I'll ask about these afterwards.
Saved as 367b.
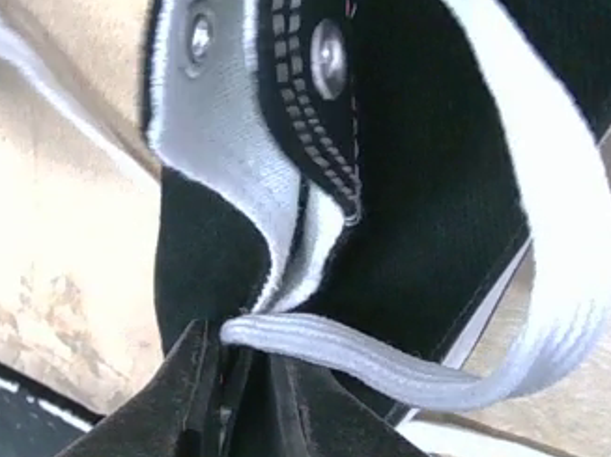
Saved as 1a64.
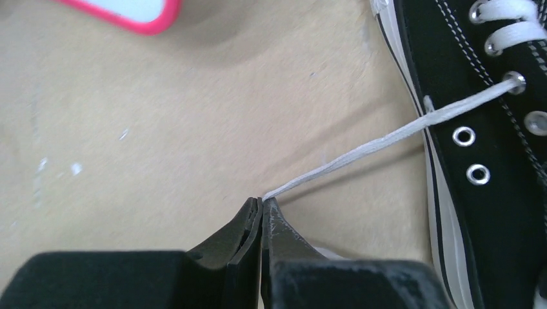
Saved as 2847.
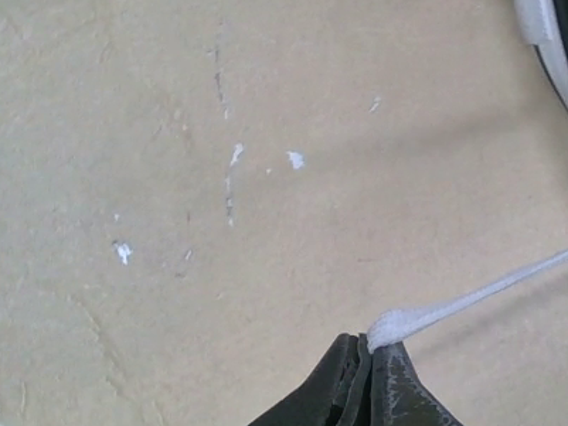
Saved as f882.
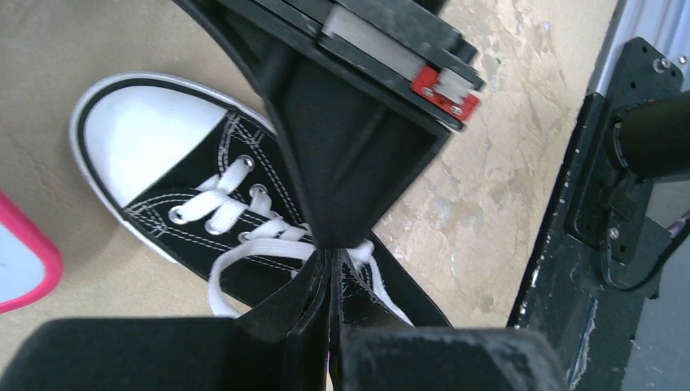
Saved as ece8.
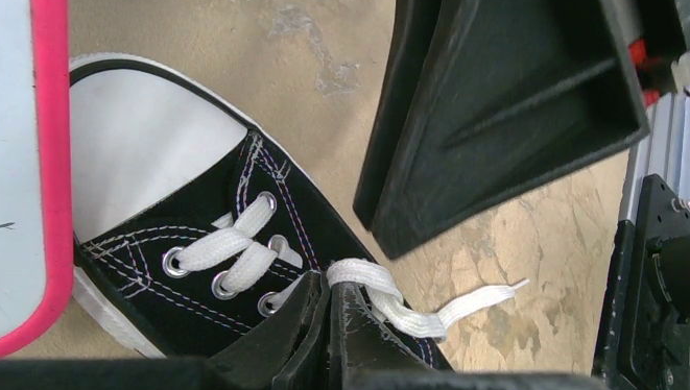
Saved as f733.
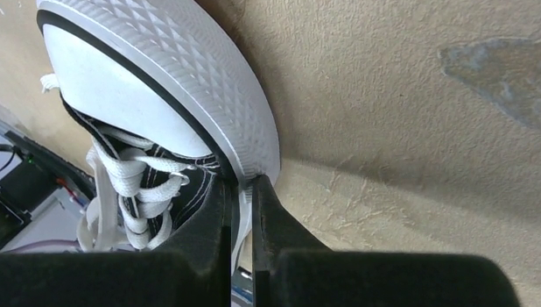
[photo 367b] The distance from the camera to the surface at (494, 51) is 10.2 centimetres.
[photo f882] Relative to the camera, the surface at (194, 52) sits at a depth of 20.9 centimetres.
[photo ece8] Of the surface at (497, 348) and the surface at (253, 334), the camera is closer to the surface at (253, 334).
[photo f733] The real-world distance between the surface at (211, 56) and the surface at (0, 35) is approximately 23.7 centimetres.
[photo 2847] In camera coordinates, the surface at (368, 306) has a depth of 23.7 centimetres.
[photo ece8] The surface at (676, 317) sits 32.8 centimetres from the camera.
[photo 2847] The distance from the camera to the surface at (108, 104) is 23.3 centimetres.
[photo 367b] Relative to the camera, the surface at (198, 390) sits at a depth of 10.6 centimetres.
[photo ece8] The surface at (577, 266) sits 31.2 centimetres from the camera.
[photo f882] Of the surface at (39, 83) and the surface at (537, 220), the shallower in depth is the surface at (39, 83).
